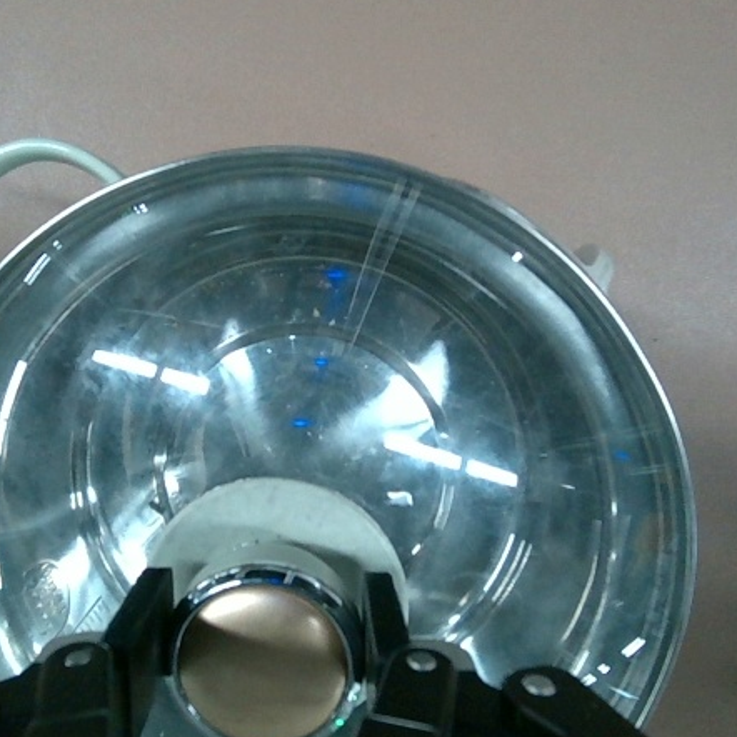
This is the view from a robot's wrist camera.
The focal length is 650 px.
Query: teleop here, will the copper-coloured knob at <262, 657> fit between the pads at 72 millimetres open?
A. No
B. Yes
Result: B.
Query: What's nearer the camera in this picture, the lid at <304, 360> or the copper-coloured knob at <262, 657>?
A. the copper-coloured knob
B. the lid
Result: A.
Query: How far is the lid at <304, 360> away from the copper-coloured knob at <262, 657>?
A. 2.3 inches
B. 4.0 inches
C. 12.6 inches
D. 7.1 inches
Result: B.
